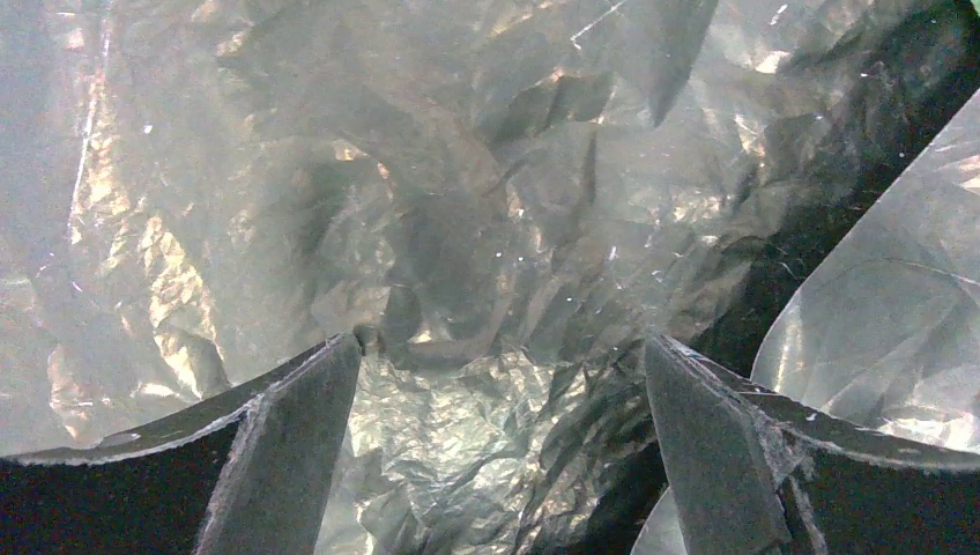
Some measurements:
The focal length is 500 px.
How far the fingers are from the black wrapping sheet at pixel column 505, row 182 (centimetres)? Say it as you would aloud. five centimetres
